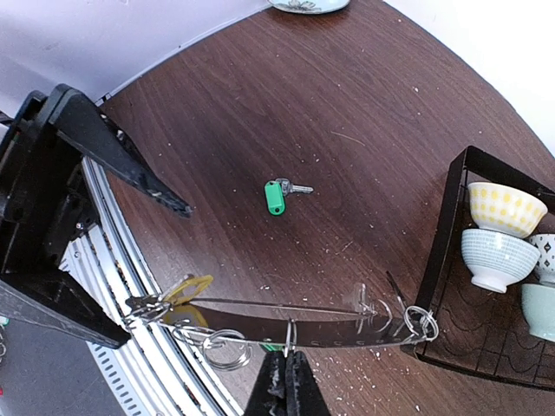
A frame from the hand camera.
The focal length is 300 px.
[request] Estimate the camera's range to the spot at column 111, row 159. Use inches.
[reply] About 4 inches from the camera.
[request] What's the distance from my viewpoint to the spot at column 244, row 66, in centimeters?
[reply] It's 49 centimeters away.
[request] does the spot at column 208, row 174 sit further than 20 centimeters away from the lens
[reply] Yes.
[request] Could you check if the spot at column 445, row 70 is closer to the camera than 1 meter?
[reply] Yes.
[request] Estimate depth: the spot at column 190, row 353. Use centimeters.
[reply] Looks like 34 centimeters.
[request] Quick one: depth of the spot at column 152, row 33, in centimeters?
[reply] It's 50 centimeters away.
